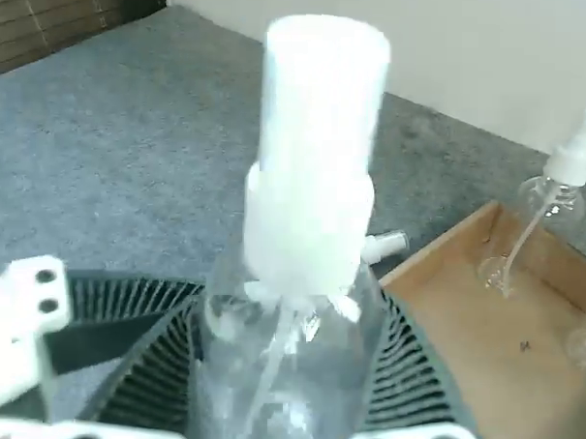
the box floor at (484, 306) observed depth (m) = 0.31
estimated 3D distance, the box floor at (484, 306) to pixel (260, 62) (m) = 0.39
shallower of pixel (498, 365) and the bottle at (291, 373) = bottle at (291, 373)
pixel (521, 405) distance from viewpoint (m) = 0.27
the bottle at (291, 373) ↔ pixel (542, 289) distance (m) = 0.28
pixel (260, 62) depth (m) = 0.55
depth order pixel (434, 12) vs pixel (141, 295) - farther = pixel (434, 12)
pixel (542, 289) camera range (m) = 0.32
